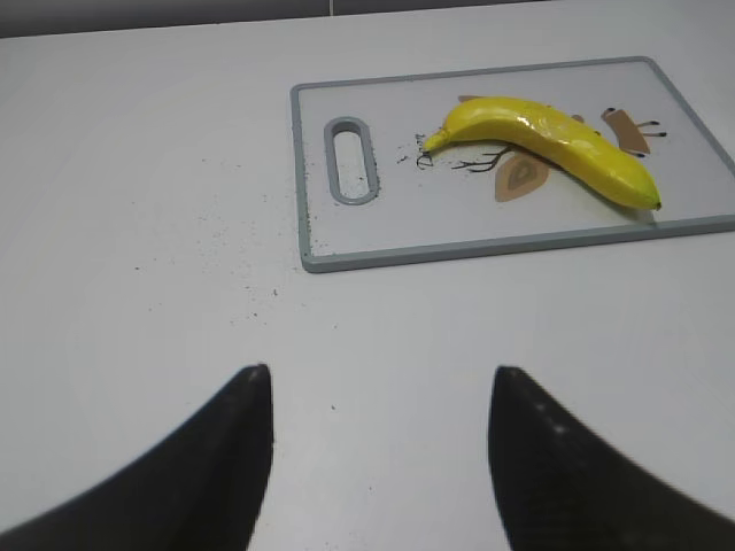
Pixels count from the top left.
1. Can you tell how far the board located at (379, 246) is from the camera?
around 425 mm
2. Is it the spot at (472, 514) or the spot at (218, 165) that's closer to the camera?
the spot at (472, 514)
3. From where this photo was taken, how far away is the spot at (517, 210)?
around 442 mm
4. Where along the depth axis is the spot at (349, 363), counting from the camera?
around 371 mm
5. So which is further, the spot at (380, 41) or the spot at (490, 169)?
the spot at (380, 41)
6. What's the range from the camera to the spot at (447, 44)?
around 601 mm
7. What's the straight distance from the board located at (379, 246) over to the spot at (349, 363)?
around 97 mm
